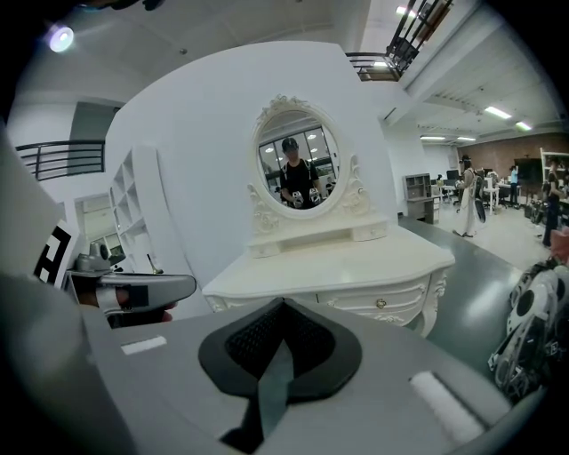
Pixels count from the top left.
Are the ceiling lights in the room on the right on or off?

Switched on

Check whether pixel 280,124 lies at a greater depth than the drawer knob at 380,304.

Yes

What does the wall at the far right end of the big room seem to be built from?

Brown brick, by the look of it

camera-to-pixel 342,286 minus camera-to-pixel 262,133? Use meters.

-0.317

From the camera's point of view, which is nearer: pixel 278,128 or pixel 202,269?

pixel 278,128

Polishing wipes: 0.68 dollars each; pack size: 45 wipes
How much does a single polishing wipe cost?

Each polishing wipe costs 0.68 dollars.

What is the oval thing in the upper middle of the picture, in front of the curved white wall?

It is a mirror in an ornate white frame.

